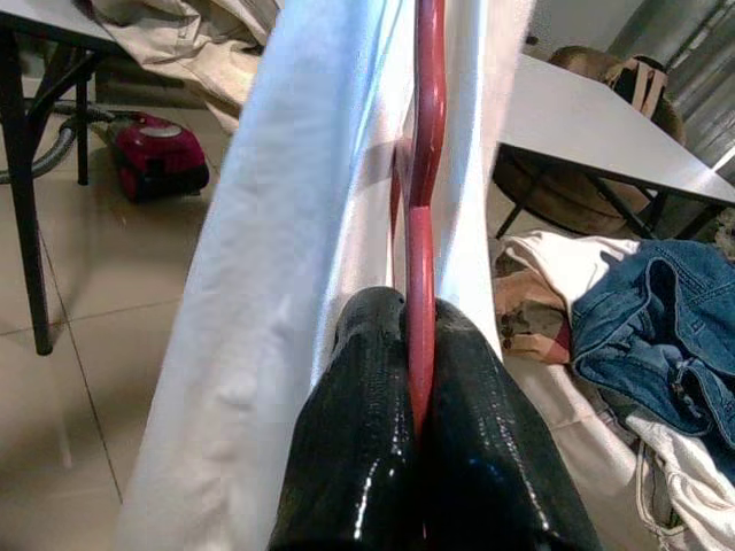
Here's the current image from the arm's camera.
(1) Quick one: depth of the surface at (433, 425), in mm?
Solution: 63 mm.
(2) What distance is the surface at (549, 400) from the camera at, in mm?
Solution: 473 mm.
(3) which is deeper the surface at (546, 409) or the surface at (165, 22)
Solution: The surface at (165, 22).
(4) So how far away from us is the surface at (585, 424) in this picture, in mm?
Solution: 440 mm.
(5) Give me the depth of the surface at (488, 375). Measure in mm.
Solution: 65 mm.
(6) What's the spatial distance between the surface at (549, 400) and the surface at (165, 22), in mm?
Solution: 642 mm.
